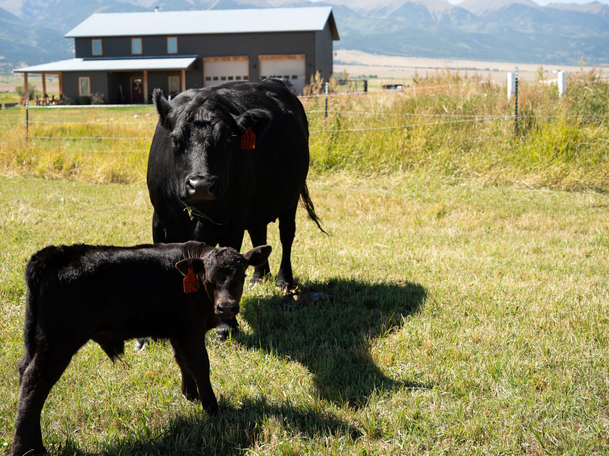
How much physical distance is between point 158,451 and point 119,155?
432 inches

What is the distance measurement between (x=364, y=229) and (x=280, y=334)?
360cm

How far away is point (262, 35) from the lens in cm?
4291

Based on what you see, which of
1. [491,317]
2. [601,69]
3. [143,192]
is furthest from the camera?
[601,69]

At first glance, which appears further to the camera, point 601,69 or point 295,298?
point 601,69

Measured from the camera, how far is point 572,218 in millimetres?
8140

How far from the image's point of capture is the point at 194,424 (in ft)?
10.5

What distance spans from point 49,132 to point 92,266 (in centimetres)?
1432

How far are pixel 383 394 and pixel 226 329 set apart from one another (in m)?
1.48

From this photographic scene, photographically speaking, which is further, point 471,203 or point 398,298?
point 471,203

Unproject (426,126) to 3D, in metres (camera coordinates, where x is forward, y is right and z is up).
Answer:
(12.39, 2.66, 2.20)

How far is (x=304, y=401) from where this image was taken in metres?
3.46

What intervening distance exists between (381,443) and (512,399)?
920mm

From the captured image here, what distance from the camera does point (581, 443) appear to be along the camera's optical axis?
9.72 ft

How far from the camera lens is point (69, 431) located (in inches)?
122

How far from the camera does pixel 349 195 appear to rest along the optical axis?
9.93 metres

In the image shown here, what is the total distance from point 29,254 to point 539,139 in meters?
9.42

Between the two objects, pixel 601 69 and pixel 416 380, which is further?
pixel 601 69

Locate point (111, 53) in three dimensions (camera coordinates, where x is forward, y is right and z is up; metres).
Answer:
(44.24, -15.12, 13.72)

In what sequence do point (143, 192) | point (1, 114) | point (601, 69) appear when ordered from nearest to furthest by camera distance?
point (143, 192) < point (601, 69) < point (1, 114)

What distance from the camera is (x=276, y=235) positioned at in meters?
7.65

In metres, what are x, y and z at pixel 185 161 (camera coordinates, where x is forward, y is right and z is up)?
(4.16, -0.88, 0.49)

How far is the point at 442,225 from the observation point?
8.06m
